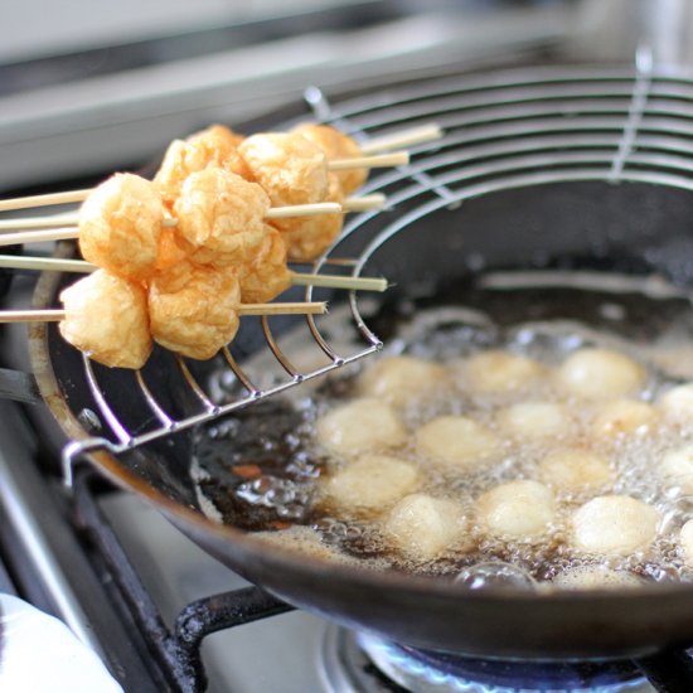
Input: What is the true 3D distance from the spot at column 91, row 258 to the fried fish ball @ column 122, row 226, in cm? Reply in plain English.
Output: That's roughly 2.2 centimetres.
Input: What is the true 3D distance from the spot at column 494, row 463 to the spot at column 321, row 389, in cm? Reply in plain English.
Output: That's roughly 10.2 centimetres.
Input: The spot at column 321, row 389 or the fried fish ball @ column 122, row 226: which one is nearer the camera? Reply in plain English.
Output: Pretty sure it's the fried fish ball @ column 122, row 226.
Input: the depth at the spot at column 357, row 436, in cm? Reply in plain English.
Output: Looks like 63.7 centimetres.
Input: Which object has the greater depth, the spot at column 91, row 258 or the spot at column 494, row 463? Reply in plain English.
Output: The spot at column 494, row 463 is the farther one.
